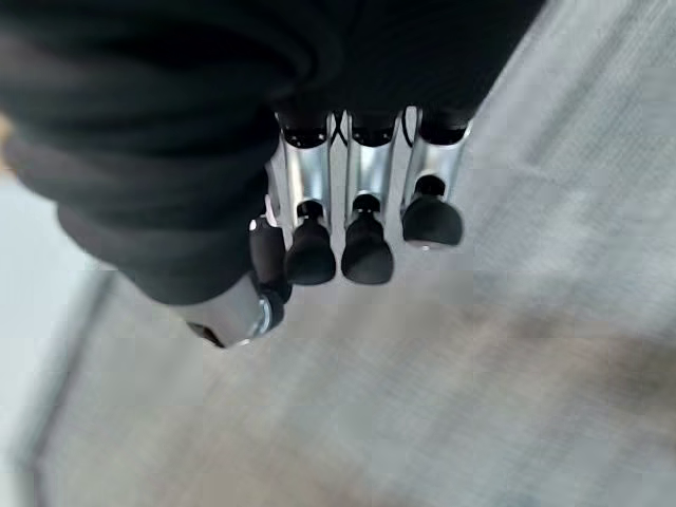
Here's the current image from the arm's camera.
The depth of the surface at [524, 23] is 0.063 m.
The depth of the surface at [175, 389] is 0.634 m.
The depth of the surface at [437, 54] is 0.066 m.
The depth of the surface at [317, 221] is 0.134 m.
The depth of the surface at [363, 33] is 0.060 m.
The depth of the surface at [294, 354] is 0.542 m.
